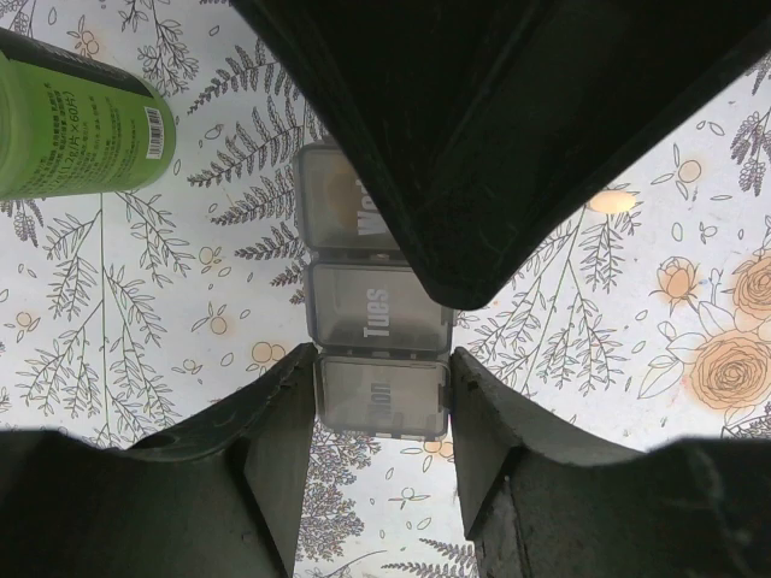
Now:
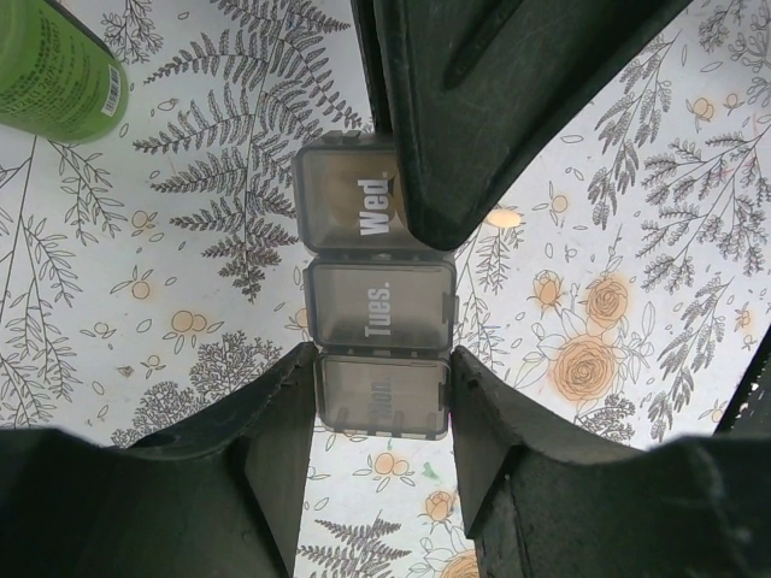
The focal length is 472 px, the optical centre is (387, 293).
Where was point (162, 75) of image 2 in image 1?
[203, 101]
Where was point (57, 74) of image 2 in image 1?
[82, 142]
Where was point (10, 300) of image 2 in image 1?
[109, 345]
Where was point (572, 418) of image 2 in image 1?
[717, 429]
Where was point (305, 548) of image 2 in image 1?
[412, 565]
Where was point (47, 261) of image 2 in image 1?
[132, 306]
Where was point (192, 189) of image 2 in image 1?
[251, 218]
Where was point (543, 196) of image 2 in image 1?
[666, 165]
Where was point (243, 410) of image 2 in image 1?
on the gripper
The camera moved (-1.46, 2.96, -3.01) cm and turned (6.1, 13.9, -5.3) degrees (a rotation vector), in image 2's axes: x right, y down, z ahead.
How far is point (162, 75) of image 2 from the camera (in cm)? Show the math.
Same point in image 1: (203, 101)
Lens distortion: small
Corrected for the turn = (203, 101) rotated by (-6.1, -13.9, 5.3) degrees = (85, 114)
Parallax in x = 85 - 162 = -77 px
Pixels from centre = 85 - 387 = -302 px
Depth = (focal length × move right - pixels from centre × move ahead) / parallax = (472 × (-1.46) - (-302) × (-3.01)) / (-77) = (-689.12 - 909.02) / (-77) = -1598.14 / (-77) = 20.8 cm
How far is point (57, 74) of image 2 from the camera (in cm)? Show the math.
Same point in image 1: (82, 142)
Lens distortion: small
Corrected for the turn = (82, 142) rotated by (-6.1, -13.9, 5.3) degrees = (-81, 132)
Parallax in x = -81 - 57 = -138 px
Pixels from centre = -81 - 387 = -468 px
Depth = (focal length × move right - pixels from centre × move ahead) / parallax = (472 × (-1.46) - (-468) × (-3.01)) / (-138) = (-689.12 - 1408.68) / (-138) = -2097.8 / (-138) = 15.2 cm
